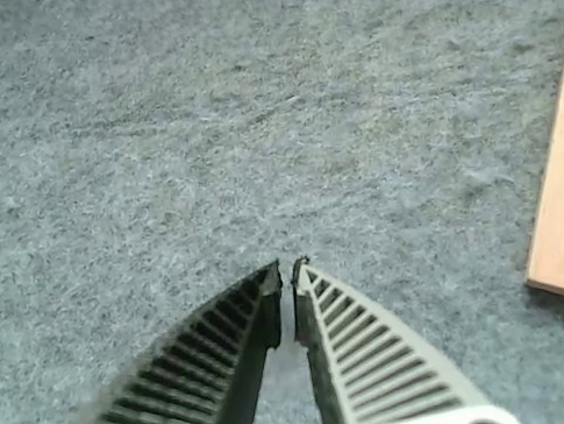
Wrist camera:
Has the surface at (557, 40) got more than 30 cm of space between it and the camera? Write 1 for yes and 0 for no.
0
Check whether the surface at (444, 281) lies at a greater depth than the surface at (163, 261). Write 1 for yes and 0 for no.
0
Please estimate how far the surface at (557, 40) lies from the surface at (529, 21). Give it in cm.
1.2
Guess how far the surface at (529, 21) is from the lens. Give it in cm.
18.4
